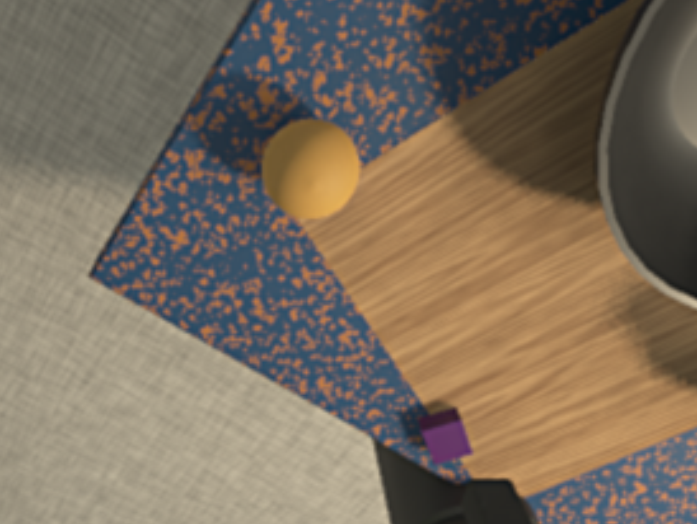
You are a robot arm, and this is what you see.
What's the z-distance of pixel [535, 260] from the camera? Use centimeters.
35.4

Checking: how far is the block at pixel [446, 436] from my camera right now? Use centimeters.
38.1

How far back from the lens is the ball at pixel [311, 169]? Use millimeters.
277

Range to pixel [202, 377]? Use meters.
1.099

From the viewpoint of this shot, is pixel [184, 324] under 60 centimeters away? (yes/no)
yes

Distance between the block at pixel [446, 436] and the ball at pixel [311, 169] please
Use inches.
7.2

